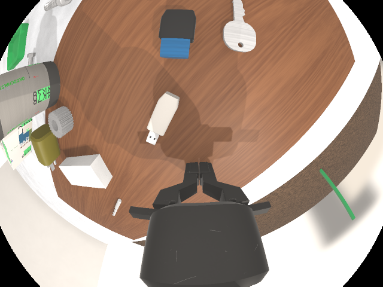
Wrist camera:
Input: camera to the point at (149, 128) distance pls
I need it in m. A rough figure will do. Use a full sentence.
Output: Along the camera's viewing axis, the point at (149, 128) is 0.09 m out.
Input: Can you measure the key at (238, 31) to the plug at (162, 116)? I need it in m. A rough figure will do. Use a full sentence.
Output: The vector from the key at (238, 31) to the plug at (162, 116) has a length of 0.08 m.
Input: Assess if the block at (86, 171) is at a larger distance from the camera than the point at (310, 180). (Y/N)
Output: N
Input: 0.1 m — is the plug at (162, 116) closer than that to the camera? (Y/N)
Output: Y
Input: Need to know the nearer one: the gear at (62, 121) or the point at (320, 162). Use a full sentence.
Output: In the depth comparison of the gear at (62, 121) and the point at (320, 162), the closer one is the gear at (62, 121).
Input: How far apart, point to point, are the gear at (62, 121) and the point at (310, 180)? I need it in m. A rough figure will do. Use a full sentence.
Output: In the real scene, the gear at (62, 121) and the point at (310, 180) are separated by 2.70 m, point to point.
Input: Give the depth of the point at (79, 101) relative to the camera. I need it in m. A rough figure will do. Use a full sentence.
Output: The distance from the camera to the point at (79, 101) is 0.09 m.
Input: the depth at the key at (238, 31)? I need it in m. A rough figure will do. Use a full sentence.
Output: The key at (238, 31) sits 0.06 m from the camera.
